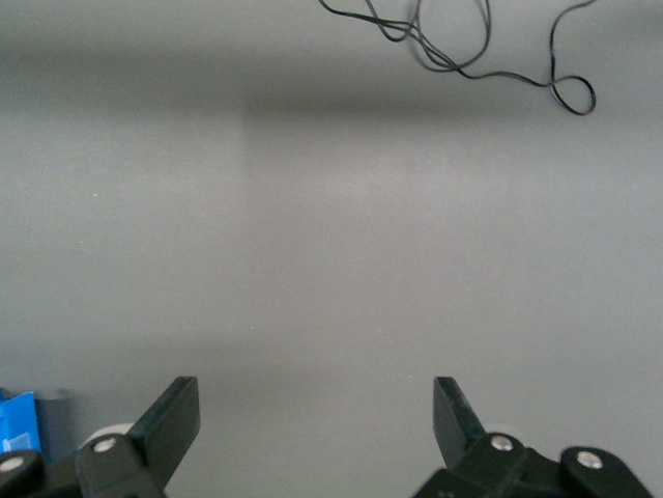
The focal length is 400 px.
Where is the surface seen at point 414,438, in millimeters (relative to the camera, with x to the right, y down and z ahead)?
(124, 289, 615)

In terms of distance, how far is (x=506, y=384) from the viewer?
61.7 centimetres

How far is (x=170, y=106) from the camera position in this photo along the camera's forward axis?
1.884 ft

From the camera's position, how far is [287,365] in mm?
600

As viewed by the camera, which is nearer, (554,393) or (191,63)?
(191,63)

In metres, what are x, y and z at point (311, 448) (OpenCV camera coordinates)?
(-0.035, 0.302, 0.608)

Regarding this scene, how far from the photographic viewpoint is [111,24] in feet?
1.85

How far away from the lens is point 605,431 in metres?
0.63

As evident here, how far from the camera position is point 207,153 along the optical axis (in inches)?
22.83

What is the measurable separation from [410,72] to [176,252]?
0.43m

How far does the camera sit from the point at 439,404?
5.43 inches

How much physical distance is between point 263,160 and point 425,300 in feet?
1.04

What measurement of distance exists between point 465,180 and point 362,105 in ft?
0.62

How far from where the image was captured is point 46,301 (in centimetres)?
57.9

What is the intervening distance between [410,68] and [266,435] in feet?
1.93

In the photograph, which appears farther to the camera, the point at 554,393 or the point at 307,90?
the point at 554,393

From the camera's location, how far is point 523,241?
23.93 inches

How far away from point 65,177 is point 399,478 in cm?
67.0

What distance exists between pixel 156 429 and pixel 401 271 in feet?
1.67

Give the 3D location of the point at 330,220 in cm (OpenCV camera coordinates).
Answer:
(-0.5, -4.4, 59.3)

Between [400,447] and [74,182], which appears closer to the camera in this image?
[74,182]
